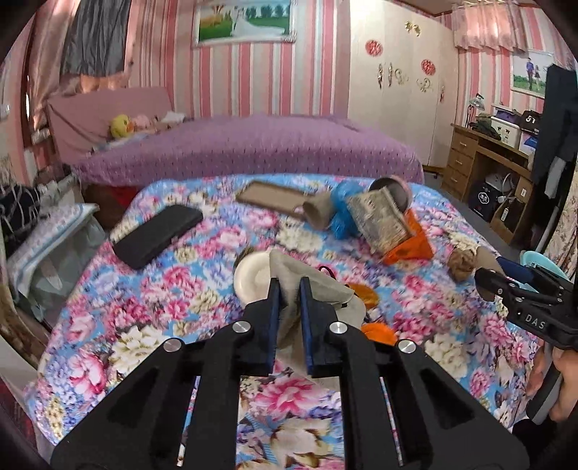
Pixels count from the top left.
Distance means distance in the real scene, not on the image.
[INFO] spatial distance pixel x=393, y=52 to pixel x=98, y=195: 9.9 ft
[INFO] pixel x=345, y=270 camera depth: 0.9 ft
[INFO] pixel x=436, y=97 rearward offset from pixel x=393, y=52: 0.9 ft
[INFO] d(pixel x=435, y=106, pixel x=424, y=92): 0.8 ft
[INFO] Euclidean distance pixel x=345, y=270 to pixel x=436, y=97: 9.8 ft
